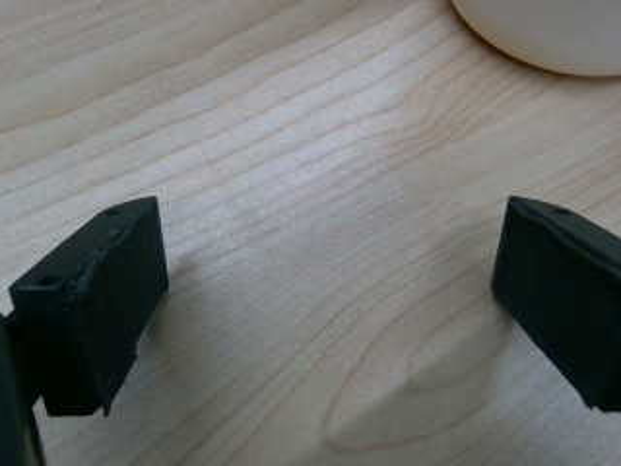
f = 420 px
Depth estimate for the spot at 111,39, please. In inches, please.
The distance between the lens and the spot at 111,39 is 5 in.
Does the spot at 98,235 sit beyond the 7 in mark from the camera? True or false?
false
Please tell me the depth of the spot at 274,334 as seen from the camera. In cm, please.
Seen from the camera, the spot at 274,334 lies at a depth of 10 cm.
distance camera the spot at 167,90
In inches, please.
The spot at 167,90 has a depth from the camera of 5 in.
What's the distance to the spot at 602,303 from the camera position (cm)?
The depth of the spot at 602,303 is 7 cm.
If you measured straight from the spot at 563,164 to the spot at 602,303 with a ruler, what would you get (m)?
The segment joining the spot at 563,164 and the spot at 602,303 has a length of 0.06 m.
